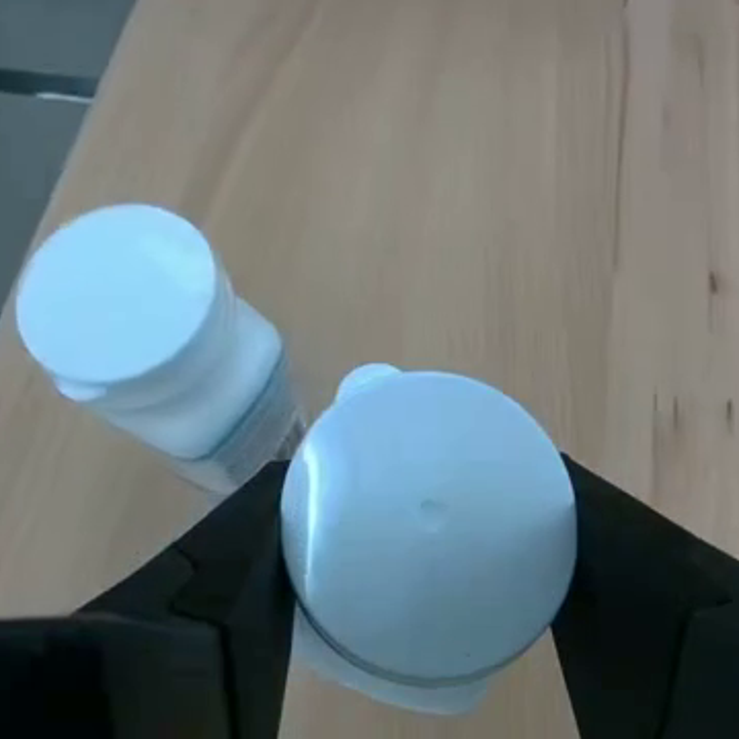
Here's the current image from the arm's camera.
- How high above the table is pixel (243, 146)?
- 0.0 centimeters
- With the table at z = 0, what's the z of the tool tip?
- 8.0 centimeters
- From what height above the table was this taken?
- 18.8 centimeters
